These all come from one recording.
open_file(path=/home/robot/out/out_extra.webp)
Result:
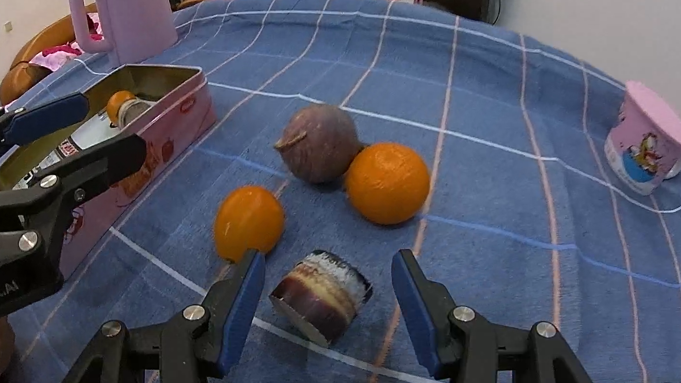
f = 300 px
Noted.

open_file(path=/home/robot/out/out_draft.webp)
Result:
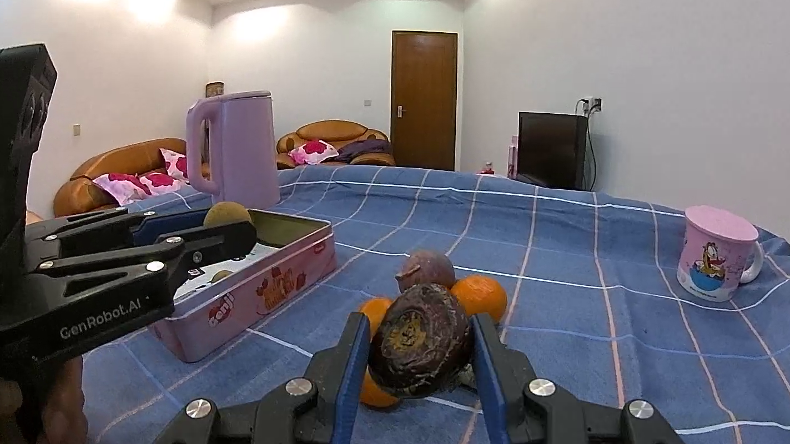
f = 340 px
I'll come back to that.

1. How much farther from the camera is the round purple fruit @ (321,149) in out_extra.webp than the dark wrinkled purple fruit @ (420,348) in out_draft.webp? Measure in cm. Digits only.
5.2
